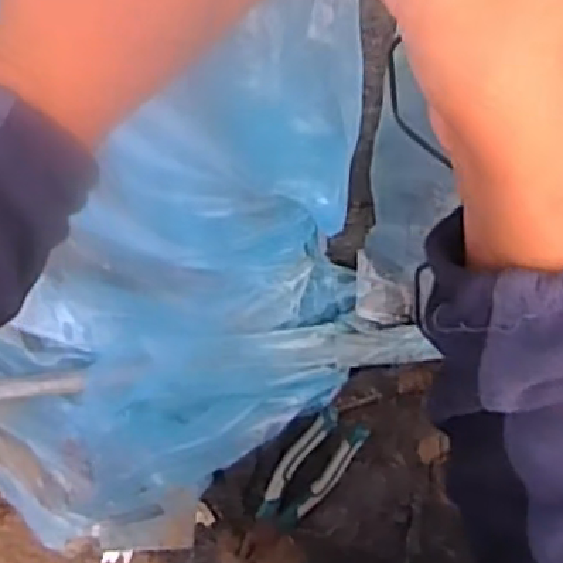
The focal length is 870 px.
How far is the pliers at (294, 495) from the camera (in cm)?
86.9
